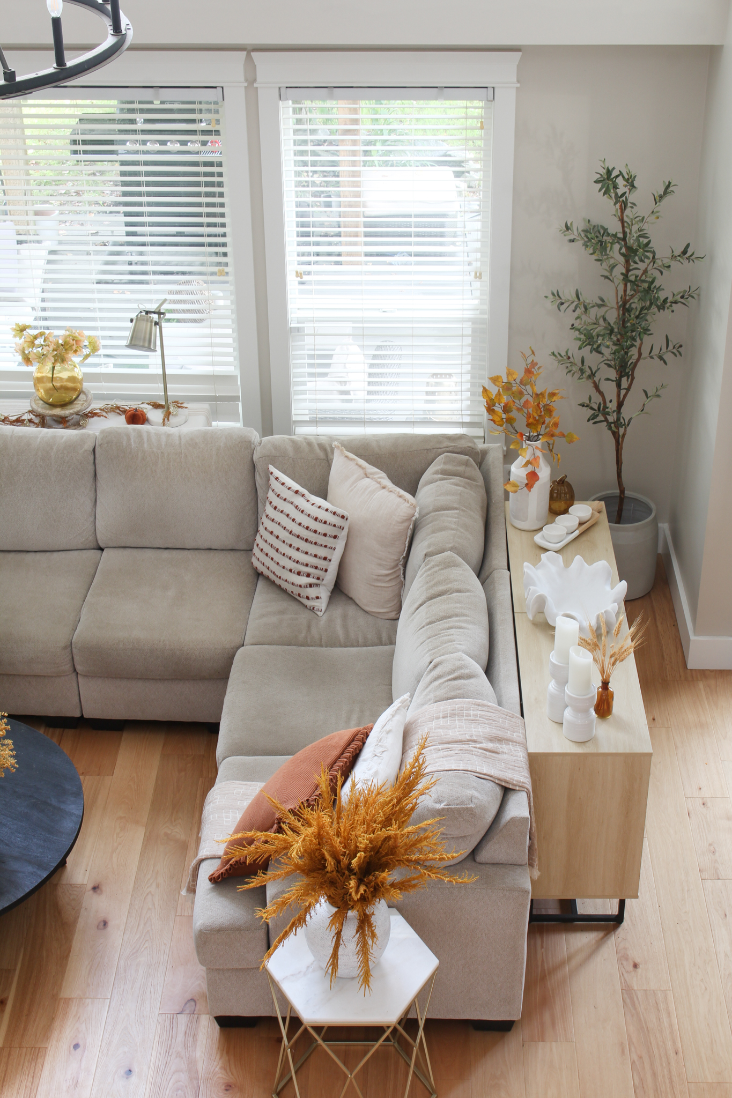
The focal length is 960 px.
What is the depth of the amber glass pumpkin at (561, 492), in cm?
333.0
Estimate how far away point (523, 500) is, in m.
3.154
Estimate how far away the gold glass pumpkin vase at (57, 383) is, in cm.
386.3
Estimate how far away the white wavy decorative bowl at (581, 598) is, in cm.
277.0
